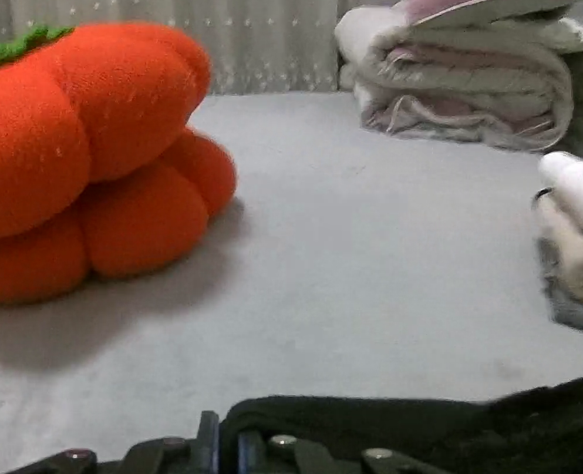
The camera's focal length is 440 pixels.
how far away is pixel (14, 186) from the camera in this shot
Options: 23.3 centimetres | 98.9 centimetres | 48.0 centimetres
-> 23.3 centimetres
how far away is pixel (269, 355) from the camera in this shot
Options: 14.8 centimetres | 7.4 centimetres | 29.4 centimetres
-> 29.4 centimetres
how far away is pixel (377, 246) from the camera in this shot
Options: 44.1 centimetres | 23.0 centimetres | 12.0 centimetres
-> 44.1 centimetres
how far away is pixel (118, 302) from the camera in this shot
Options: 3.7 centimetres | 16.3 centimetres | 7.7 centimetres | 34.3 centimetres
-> 34.3 centimetres
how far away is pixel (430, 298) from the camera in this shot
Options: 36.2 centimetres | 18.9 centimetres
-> 36.2 centimetres
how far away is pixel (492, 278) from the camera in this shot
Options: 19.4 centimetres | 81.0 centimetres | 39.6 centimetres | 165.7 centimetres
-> 39.6 centimetres
